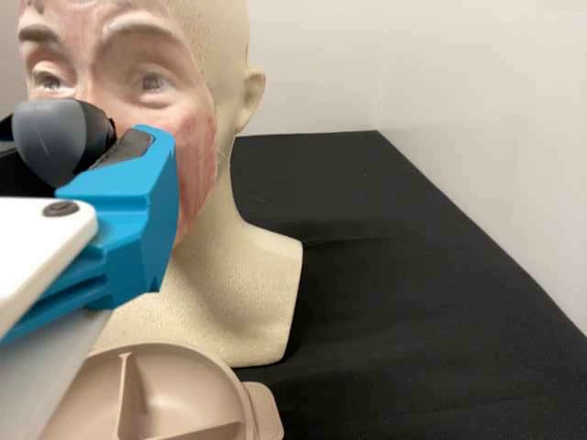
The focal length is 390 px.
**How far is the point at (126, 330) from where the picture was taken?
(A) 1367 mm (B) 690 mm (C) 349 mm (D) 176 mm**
(C) 349 mm

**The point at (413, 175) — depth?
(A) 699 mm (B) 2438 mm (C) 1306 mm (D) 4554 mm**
(A) 699 mm

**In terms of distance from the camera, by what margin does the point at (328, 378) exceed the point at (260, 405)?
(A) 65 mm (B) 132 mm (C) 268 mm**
(A) 65 mm

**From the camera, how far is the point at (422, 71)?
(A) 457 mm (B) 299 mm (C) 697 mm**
(C) 697 mm

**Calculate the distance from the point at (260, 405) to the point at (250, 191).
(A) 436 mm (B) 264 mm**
(A) 436 mm

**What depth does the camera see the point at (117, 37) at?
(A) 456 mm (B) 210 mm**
(B) 210 mm

